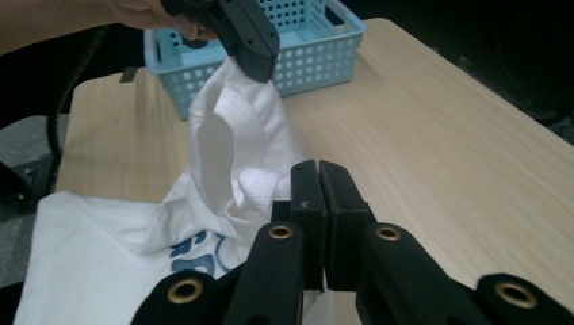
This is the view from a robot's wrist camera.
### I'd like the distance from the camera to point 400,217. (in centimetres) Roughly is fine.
Close to 30 centimetres.

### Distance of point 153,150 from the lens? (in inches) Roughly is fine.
Point 153,150 sits about 15 inches away.

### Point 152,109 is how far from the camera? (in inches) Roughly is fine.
Close to 17 inches.

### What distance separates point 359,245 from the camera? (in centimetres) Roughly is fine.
Around 7 centimetres.

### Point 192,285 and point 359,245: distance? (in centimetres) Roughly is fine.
~4 centimetres

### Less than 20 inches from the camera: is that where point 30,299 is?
Yes.

